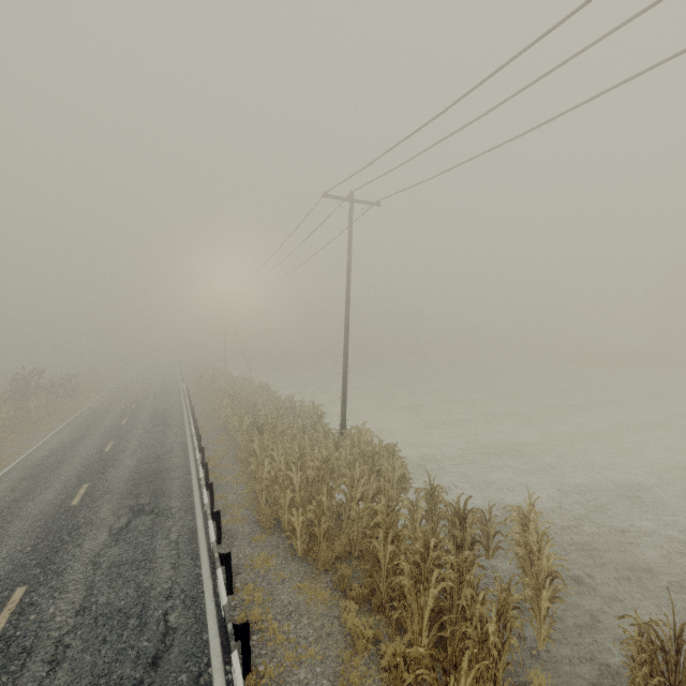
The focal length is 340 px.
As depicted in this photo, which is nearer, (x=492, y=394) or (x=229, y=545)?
(x=229, y=545)

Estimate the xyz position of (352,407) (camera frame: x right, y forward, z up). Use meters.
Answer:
(0.74, 27.97, -5.29)

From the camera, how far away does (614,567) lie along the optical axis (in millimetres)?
8266

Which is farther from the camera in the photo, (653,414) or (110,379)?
(110,379)

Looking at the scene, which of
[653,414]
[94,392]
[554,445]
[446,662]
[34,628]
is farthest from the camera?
[94,392]

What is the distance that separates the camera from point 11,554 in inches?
341

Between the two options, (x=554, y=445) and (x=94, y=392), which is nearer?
(x=554, y=445)

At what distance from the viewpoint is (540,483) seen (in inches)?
507

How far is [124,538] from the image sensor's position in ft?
30.3

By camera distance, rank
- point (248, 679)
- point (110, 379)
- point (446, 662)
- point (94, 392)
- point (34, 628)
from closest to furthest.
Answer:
point (248, 679) < point (446, 662) < point (34, 628) < point (94, 392) < point (110, 379)

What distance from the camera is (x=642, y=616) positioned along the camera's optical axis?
687 cm

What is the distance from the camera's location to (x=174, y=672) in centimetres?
554

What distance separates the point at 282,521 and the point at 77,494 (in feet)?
25.4

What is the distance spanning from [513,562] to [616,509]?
16.4ft

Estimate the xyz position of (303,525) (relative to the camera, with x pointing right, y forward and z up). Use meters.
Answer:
(-0.98, 8.62, -4.60)

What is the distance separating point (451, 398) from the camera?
1225 inches

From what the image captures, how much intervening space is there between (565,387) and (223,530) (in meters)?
34.9

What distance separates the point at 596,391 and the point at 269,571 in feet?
112

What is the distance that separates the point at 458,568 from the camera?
6.43 m

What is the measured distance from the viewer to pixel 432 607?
575 centimetres
